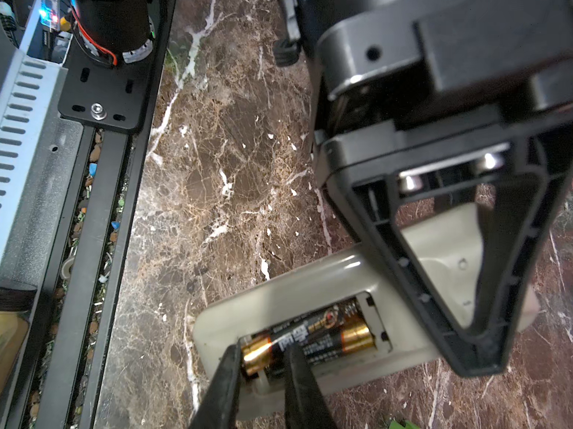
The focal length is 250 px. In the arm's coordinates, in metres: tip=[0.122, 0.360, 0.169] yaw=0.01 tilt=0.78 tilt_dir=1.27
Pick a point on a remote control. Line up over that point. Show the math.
Remote control: at (273, 304)
Going straight down, the gripper lands at: (256, 356)
Offset right in the image ~ 0.007 m
Offset up in the image ~ 0.018 m
Image right, in the arm's axes = (cos(yaw), sin(yaw)) = (cos(0.01), sin(0.01)) = (1.000, 0.010)
Image up, in the arm's axes = (-sin(yaw), cos(yaw)) = (-0.010, 1.000)
Move = offset right * image right + offset up * image up = 0.007 * (1.000, 0.010) + 0.018 * (-0.010, 1.000) = (0.007, 0.018) m
Target = tip + move = (0.122, 0.360) + (0.007, 0.018) = (0.129, 0.378) m
Length of the move = sqrt(0.007**2 + 0.018**2) = 0.019 m
Lined up before moving (within 0.02 m)? 0.019 < 0.02, so yes
